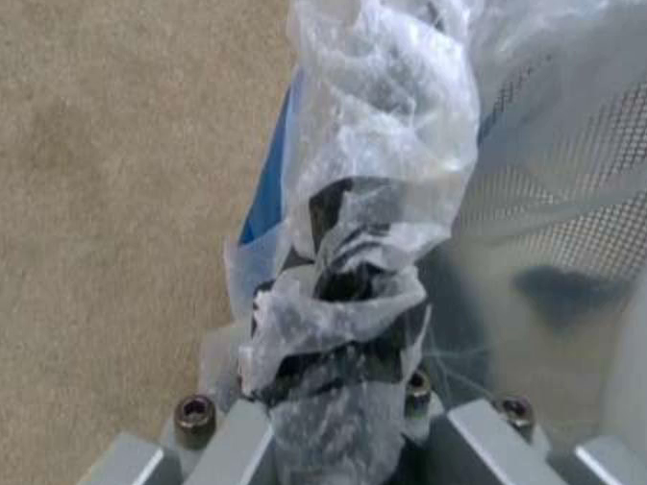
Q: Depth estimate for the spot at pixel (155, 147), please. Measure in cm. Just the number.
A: 44.4
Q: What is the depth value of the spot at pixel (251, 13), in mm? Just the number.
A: 540
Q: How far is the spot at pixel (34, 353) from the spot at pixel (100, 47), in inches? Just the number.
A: 9.2
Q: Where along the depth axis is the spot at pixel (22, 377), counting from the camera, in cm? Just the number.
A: 34.1
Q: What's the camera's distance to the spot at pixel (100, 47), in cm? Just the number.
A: 45.1
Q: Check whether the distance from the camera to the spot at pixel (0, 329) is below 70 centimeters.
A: yes
